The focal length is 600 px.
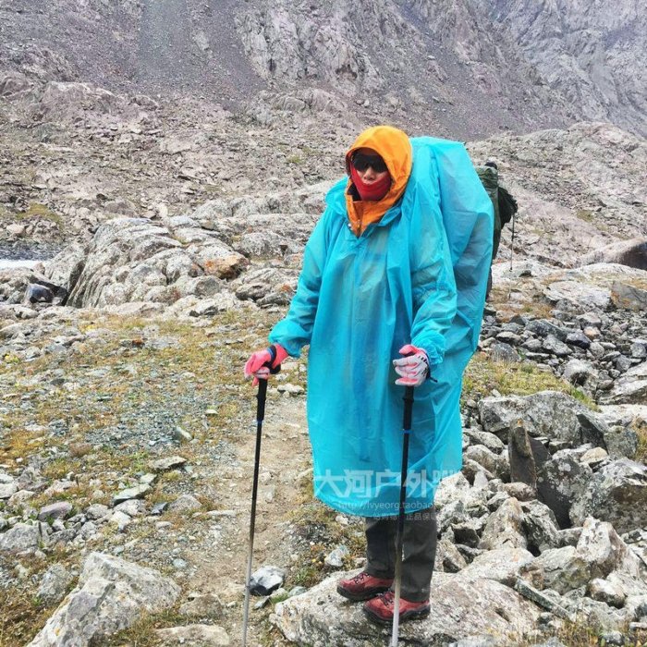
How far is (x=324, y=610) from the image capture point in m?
3.63

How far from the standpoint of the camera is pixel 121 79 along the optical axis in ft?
218

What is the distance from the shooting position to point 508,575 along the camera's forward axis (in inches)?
156

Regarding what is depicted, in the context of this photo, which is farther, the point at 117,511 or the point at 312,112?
the point at 312,112

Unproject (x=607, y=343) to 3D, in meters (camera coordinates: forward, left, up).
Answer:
(13.04, -6.18, -0.43)

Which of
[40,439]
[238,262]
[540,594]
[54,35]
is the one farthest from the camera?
[54,35]

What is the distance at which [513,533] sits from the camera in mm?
4816

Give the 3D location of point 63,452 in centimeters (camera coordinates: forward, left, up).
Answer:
(667, 289, -143)

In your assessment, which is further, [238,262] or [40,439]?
[238,262]

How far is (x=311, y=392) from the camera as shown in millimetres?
3391

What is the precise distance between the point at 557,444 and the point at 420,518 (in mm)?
4171

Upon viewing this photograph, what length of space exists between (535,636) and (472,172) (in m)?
2.63

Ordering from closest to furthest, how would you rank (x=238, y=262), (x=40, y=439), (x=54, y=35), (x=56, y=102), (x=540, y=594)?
(x=540, y=594) → (x=40, y=439) → (x=238, y=262) → (x=56, y=102) → (x=54, y=35)

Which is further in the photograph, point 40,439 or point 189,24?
point 189,24

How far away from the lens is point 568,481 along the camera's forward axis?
5.82m

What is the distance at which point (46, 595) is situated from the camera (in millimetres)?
4328

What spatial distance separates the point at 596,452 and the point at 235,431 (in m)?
4.18

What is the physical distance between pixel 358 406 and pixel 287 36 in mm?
84746

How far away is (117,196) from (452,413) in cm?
4359

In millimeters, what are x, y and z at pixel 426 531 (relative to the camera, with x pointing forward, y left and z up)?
(3326, -572, -1157)

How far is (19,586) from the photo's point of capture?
444 centimetres

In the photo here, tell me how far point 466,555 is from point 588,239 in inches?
1569

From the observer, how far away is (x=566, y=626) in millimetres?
3504
